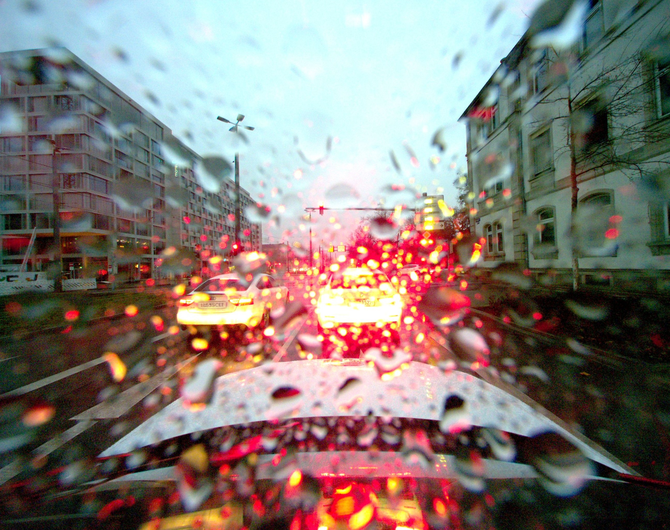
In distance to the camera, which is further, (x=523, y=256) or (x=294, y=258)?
(x=294, y=258)

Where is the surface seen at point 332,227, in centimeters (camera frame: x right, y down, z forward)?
(-208, -976, 6901)

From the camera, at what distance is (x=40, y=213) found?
40351mm

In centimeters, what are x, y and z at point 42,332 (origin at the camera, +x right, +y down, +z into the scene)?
(-699, 160, 590)

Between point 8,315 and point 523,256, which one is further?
point 523,256

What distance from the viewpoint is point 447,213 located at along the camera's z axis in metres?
15.8

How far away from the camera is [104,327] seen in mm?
6614

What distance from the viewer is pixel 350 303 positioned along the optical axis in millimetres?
4932

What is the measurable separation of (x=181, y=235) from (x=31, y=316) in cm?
5849

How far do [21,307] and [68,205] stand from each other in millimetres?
41508

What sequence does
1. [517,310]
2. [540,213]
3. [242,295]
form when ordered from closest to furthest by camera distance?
1. [242,295]
2. [517,310]
3. [540,213]

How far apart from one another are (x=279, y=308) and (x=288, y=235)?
42.4 m

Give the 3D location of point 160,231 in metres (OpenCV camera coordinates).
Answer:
(-39.98, -7.04, 56.04)

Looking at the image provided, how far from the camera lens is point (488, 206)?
16238 mm

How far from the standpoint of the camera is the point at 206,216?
2790 inches

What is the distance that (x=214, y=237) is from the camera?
74.8 meters

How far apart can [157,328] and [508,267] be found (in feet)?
53.8

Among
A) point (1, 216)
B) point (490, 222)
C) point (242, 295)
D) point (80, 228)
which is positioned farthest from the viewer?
point (1, 216)

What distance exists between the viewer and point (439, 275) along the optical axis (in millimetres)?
27865

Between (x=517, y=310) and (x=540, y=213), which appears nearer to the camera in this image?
(x=517, y=310)

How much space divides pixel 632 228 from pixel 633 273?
1.48 m

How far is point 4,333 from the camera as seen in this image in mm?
5814

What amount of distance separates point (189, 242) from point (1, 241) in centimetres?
2894
